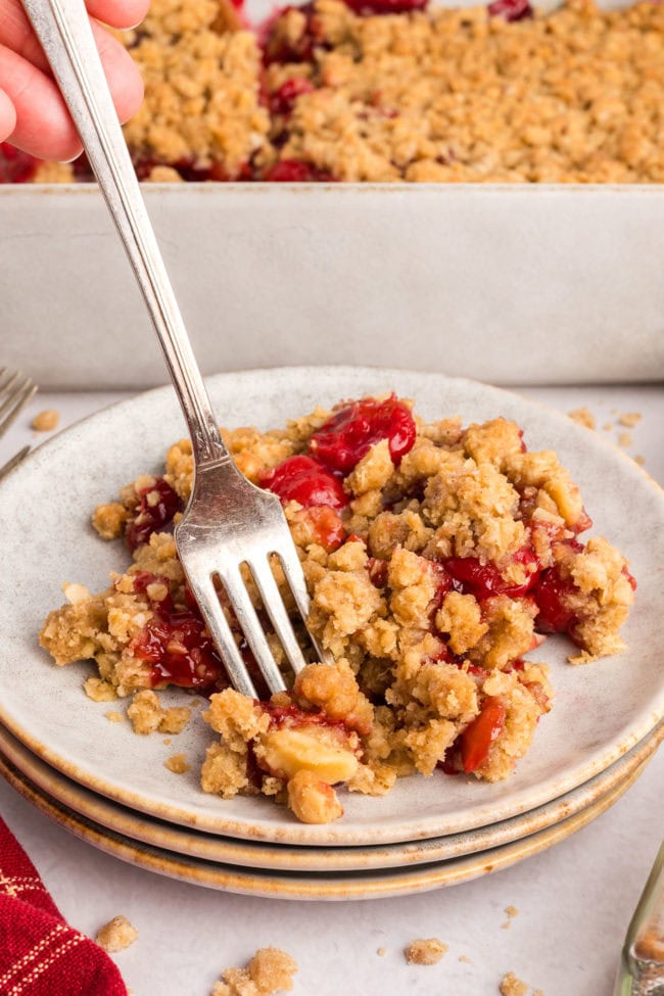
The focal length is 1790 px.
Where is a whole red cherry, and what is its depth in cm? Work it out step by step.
Position in the image: (364, 432)
Endpoints: (311, 449), (412, 416)
Size in pixels = √((412 − 311)² + (449 − 416)²) = 106 px
Actual size ≈ 2.3 cm
Distance from the camera = focal length × actual size / size in pixels = 1790 × 2.3 / 106 = 38.8 cm
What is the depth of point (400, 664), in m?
0.348
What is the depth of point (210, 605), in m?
0.357
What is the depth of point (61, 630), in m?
0.362
